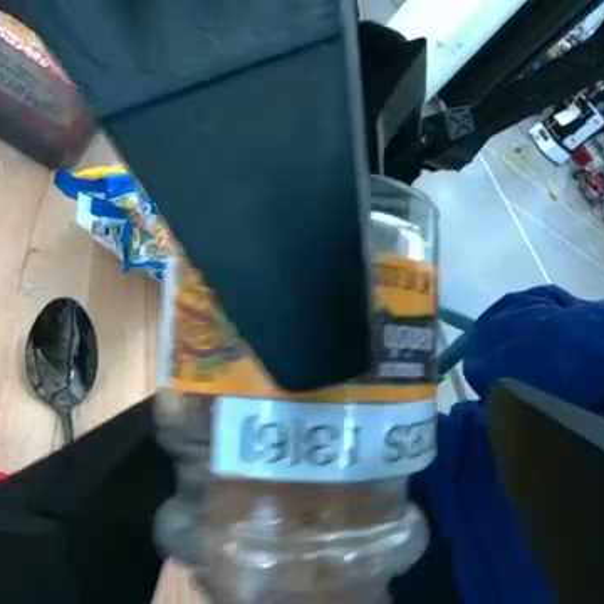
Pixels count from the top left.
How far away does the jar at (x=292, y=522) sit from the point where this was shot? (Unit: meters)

It's 0.064 m away.

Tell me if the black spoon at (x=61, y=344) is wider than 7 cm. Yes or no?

no

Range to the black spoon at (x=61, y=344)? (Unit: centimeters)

32.8 cm from the camera.

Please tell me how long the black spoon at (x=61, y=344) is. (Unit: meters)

0.077 m.

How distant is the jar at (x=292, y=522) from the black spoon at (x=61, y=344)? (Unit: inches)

11.8 in

